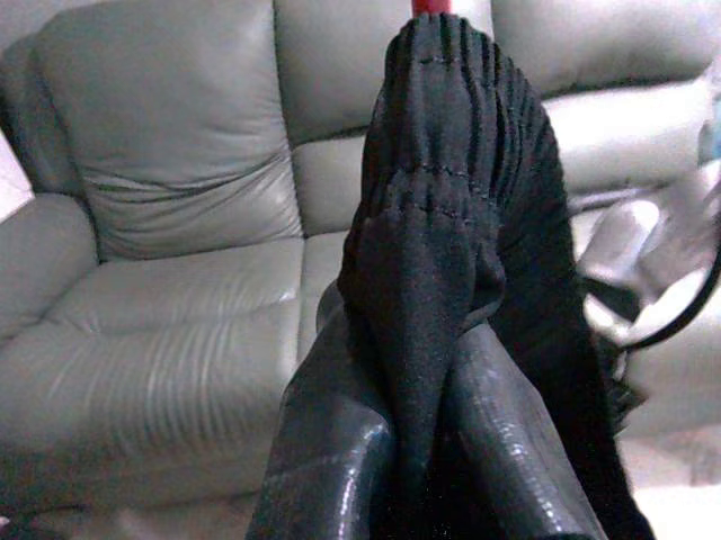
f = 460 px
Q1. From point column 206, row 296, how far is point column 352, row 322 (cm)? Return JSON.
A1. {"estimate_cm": 87.7}

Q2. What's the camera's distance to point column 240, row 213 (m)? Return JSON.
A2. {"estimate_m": 1.058}

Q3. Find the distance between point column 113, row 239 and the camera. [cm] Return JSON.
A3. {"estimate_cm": 102.5}

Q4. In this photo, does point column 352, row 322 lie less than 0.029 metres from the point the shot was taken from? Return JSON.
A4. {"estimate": false}

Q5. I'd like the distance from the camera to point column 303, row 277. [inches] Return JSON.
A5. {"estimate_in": 36.8}

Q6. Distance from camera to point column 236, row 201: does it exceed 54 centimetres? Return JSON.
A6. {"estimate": true}

